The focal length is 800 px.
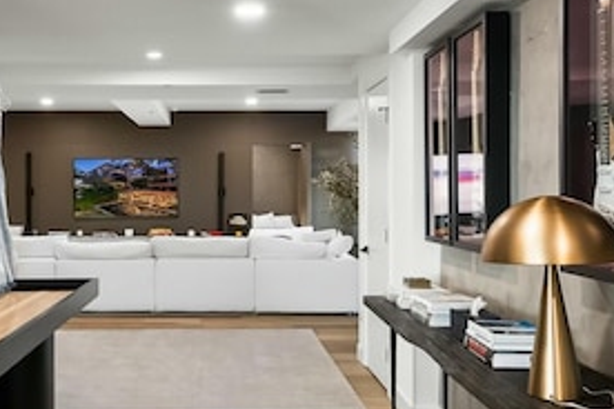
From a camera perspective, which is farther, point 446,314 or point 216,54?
point 216,54

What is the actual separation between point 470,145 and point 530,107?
466mm

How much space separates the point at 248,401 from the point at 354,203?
530 centimetres

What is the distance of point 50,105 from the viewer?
402 inches

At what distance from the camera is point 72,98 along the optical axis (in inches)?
331

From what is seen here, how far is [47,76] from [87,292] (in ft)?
11.3

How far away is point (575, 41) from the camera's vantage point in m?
2.74

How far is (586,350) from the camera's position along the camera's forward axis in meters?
2.91

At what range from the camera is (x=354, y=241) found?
10055mm

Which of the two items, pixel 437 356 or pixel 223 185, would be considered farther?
pixel 223 185

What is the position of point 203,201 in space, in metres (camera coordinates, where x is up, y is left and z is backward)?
(0.05, 1.52, -11.51)

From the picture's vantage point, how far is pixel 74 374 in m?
5.55

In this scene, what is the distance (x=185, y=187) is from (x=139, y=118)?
1.41 m

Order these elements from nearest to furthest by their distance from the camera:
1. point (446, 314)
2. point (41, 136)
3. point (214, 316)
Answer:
1. point (446, 314)
2. point (214, 316)
3. point (41, 136)

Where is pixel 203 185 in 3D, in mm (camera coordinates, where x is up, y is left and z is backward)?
(276, 1517, -11499)

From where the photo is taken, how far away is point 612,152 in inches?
99.2

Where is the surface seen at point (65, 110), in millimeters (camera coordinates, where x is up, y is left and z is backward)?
(1342, 3430, -11012)

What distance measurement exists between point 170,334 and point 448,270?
3308 mm

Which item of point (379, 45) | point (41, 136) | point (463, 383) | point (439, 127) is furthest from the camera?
point (41, 136)

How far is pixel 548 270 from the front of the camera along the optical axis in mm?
2391

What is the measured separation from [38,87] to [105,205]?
4.55m

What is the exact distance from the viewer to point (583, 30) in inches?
106

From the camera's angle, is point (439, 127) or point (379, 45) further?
point (379, 45)
